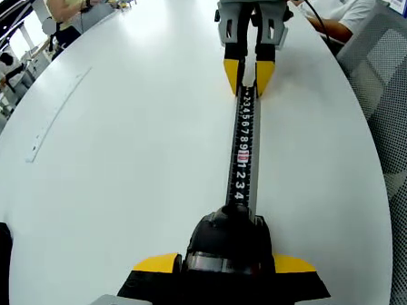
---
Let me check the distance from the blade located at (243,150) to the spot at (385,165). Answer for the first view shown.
20.1 centimetres
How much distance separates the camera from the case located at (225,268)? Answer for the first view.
7.1 centimetres
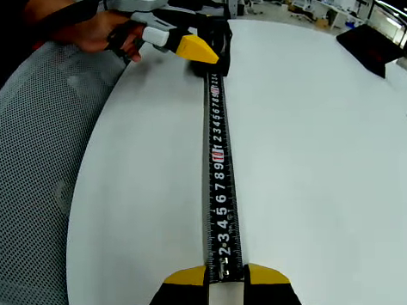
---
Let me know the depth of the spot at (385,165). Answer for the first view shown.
17.0 centimetres
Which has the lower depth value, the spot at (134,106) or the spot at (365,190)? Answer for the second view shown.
the spot at (365,190)
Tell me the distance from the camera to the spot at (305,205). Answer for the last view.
13.2 centimetres
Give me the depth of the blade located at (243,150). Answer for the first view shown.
19.5 centimetres
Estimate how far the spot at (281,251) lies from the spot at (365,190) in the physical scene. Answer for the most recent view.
11.7 centimetres
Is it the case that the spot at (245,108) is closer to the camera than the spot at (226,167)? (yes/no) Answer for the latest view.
no
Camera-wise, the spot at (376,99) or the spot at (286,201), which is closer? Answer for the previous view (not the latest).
the spot at (286,201)
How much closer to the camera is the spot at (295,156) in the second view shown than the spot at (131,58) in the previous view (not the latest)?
22.8 centimetres
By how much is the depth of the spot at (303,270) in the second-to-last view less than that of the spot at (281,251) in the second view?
4.0 centimetres
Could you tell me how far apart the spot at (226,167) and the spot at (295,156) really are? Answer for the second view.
7.3 centimetres
